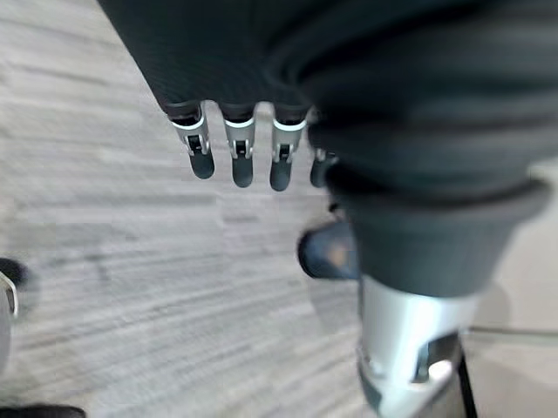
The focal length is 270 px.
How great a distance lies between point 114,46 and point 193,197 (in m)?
0.361

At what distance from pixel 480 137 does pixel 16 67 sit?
0.741 meters

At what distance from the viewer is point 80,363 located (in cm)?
49.6

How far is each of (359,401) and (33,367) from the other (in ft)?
2.787

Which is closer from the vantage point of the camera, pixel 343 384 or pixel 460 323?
pixel 460 323

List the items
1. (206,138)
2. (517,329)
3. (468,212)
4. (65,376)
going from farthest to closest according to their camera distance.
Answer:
(517,329), (65,376), (206,138), (468,212)

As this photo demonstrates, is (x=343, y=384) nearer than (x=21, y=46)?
No

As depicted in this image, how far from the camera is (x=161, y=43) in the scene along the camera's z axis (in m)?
0.065

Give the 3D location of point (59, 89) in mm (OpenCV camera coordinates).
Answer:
(-435, -262, 526)

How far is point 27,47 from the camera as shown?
505 mm

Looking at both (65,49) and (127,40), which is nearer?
(127,40)

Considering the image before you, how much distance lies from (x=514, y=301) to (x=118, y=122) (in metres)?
1.470

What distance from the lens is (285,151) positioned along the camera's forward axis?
15.2 centimetres

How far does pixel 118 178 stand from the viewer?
1.852 feet

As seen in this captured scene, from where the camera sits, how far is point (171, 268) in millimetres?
605

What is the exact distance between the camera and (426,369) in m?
0.066

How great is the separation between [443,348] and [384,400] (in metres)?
0.024

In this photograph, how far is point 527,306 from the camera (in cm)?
106.4

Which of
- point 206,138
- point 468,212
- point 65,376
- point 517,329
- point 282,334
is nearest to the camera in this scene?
point 468,212

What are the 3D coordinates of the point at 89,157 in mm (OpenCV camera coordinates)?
(-385, -133, 540)

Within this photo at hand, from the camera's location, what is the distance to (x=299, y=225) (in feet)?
2.729

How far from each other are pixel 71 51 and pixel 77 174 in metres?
0.255

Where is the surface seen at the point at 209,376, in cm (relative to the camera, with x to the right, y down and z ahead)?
(-17.0, 34.6, 62.1)
